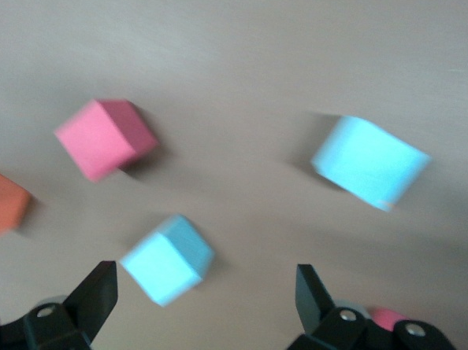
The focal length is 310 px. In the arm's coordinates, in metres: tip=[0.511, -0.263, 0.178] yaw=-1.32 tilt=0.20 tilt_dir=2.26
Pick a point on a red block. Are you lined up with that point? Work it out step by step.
Red block: at (0, 200)
Spot straight below the gripper: (246, 192)
Offset right in the picture ≈ -0.288 m
Offset up in the picture ≈ -0.010 m
Picture right, in the arm's axes = (cos(yaw), sin(yaw)) = (cos(-1.32), sin(-1.32)) = (0.248, -0.969)
Picture up, in the arm's axes = (-sin(yaw), cos(yaw)) = (0.969, 0.248)
Move = offset right × picture right + offset up × picture up = -0.288 × (0.248, -0.969) + (-0.010) × (0.969, 0.248) = (-0.081, 0.277) m
Goal = tip + move = (0.511, -0.263) + (-0.081, 0.277) = (0.430, 0.014) m
Length of the move = √((-0.081)² + 0.277²) = 0.289 m
Lined up (within 0.02 m)? 0.289 ≥ 0.02, so no
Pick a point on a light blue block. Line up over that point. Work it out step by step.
Light blue block: at (361, 157)
Spot straight below the gripper: (246, 192)
Offset right in the picture ≈ 0.106 m
Offset up in the picture ≈ 0.049 m
Picture right, in the arm's axes = (cos(yaw), sin(yaw)) = (cos(-1.32), sin(-1.32)) = (0.248, -0.969)
Picture up, in the arm's axes = (-sin(yaw), cos(yaw)) = (0.969, 0.248)
Move = offset right × picture right + offset up × picture up = 0.106 × (0.248, -0.969) + 0.049 × (0.969, 0.248) = (0.074, -0.091) m
Goal = tip + move = (0.511, -0.263) + (0.074, -0.091) = (0.585, -0.354) m
Length of the move = √(0.074² + (-0.091)²) = 0.117 m
Already lined up (within 0.02 m)? 0.117 ≥ 0.02, so no
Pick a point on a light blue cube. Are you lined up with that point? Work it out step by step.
Light blue cube: at (169, 263)
Spot straight below the gripper: (246, 192)
Offset right in the picture ≈ -0.074 m
Offset up in the picture ≈ -0.062 m
Picture right, in the arm's axes = (cos(yaw), sin(yaw)) = (cos(-1.32), sin(-1.32)) = (0.248, -0.969)
Picture up, in the arm's axes = (-sin(yaw), cos(yaw)) = (0.969, 0.248)
Move = offset right × picture right + offset up × picture up = -0.074 × (0.248, -0.969) + (-0.062) × (0.969, 0.248) = (-0.078, 0.056) m
Goal = tip + move = (0.511, -0.263) + (-0.078, 0.056) = (0.433, -0.207) m
Length of the move = √((-0.078)² + 0.056²) = 0.096 m
Lined up (within 0.02 m)? 0.096 ≥ 0.02, so no
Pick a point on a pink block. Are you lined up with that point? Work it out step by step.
Pink block: at (105, 137)
Spot straight below the gripper: (246, 192)
Offset right in the picture ≈ -0.127 m
Offset up in the picture ≈ 0.068 m
Picture right, in the arm's axes = (cos(yaw), sin(yaw)) = (cos(-1.32), sin(-1.32)) = (0.248, -0.969)
Picture up, in the arm's axes = (-sin(yaw), cos(yaw)) = (0.969, 0.248)
Move = offset right × picture right + offset up × picture up = -0.127 × (0.248, -0.969) + 0.068 × (0.969, 0.248) = (0.034, 0.140) m
Goal = tip + move = (0.511, -0.263) + (0.034, 0.140) = (0.545, -0.123) m
Length of the move = √(0.034² + 0.140²) = 0.144 m
Lined up (within 0.02 m)? 0.144 ≥ 0.02, so no
